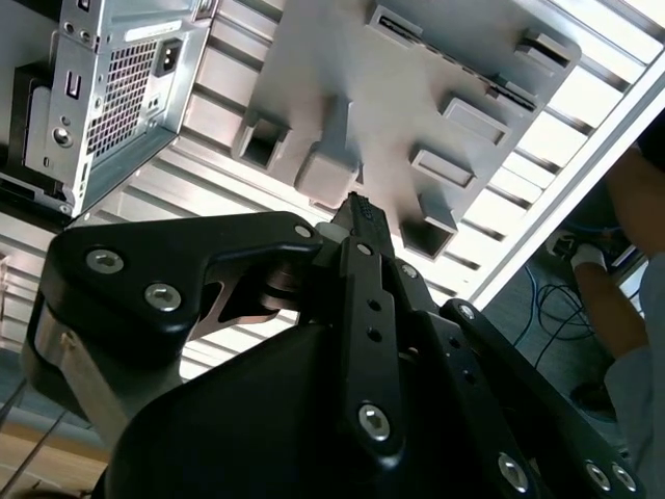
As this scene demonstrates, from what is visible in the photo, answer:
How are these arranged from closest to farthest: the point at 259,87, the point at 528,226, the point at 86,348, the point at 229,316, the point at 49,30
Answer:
the point at 86,348
the point at 229,316
the point at 49,30
the point at 259,87
the point at 528,226

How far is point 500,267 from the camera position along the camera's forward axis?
42.4cm

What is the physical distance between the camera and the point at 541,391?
10.0 centimetres

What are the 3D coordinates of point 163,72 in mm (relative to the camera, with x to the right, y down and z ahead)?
(-119, -124, 291)

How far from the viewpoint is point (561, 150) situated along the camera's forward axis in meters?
0.356

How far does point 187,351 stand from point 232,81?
32.2cm

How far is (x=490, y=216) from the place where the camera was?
1.290 feet

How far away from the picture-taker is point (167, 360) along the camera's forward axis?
75 mm

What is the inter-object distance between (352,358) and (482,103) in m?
0.311

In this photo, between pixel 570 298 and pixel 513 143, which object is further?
pixel 570 298

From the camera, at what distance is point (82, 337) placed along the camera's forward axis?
7.4cm

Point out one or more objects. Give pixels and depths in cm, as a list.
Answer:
- tray [395,94]: 33.1 cm

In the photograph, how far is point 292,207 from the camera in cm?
39.7

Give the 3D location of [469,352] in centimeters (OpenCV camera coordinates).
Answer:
(3.2, 2.5, 9.5)

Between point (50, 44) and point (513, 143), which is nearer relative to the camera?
point (50, 44)

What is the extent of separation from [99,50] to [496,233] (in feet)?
1.172

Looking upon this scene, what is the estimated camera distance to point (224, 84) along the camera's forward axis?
0.339 m

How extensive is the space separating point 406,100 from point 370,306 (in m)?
0.274
